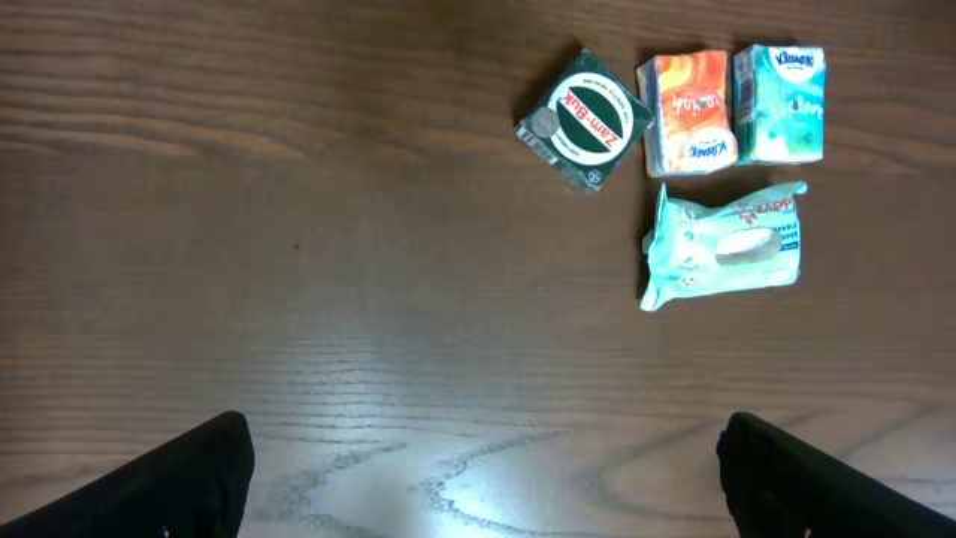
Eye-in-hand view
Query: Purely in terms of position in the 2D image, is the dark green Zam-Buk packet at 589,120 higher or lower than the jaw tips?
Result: The dark green Zam-Buk packet at 589,120 is higher in the 2D image.
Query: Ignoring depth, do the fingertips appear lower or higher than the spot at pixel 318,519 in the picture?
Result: In the picture, the fingertips appear higher than the spot at pixel 318,519.
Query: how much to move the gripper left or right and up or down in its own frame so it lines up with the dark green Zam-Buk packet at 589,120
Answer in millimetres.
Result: Move 66 millimetres to the right and 24 millimetres up.
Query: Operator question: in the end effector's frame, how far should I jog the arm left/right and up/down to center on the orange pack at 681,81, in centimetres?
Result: The alignment correction needed for the orange pack at 681,81 in the gripper frame is 12.4 centimetres to the right and 4.5 centimetres up.
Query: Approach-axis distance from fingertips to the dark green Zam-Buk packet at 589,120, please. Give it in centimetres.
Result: About 23.7 centimetres, forward only.
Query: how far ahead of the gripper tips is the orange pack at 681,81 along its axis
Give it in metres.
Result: Roughly 0.250 metres.
